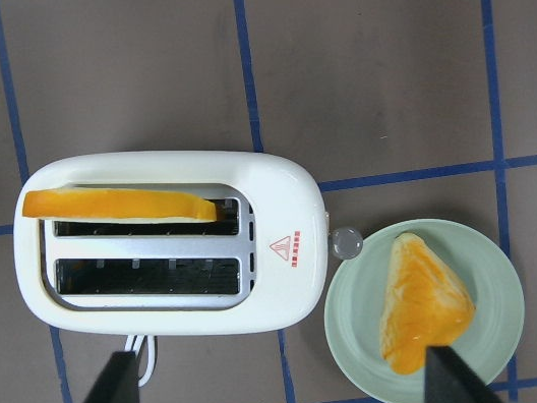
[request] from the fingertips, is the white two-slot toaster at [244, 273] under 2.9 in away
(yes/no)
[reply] no
